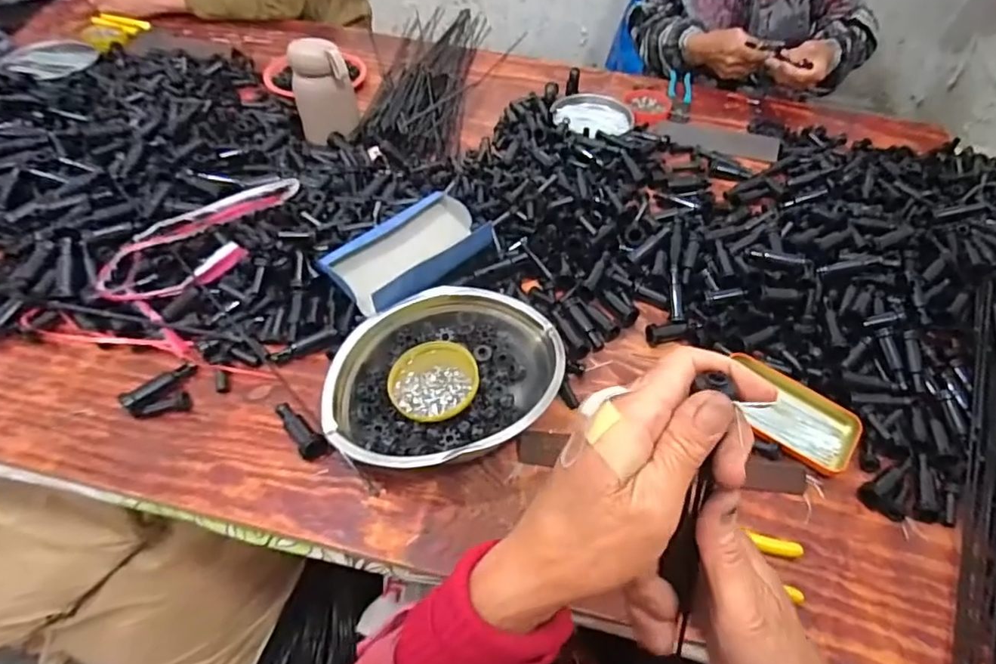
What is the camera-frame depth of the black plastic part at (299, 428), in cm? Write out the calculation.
Opposite edges: (284, 402), (318, 458)
Real span across the line of sight ~ 6.0 cm
Apparent span = sqrt((318 - 284)**2 + (458 - 402)**2) = 66 px
Focal length ~ 570 px
Distance = focal length * real span / apparent span = 570 * 6.0 / 66 = 51.8 cm
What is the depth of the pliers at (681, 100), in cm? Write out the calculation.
Opposite edges: (679, 73), (681, 122)
Real span across the line of sight ~ 8.8 cm
Apparent span = sqrt((681 - 679)**2 + (122 - 73)**2) = 49 px
Distance = focal length * real span / apparent span = 570 * 8.8 / 49 = 102.4 cm
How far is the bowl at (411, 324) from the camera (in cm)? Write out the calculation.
Opposite edges: (325, 375), (566, 374)
Real span across the line of sight ~ 22.9 cm
Apparent span = sqrt((566 - 325)**2 + (375 - 374)**2) = 241 px
Distance = focal length * real span / apparent span = 570 * 22.9 / 241 = 54.2 cm
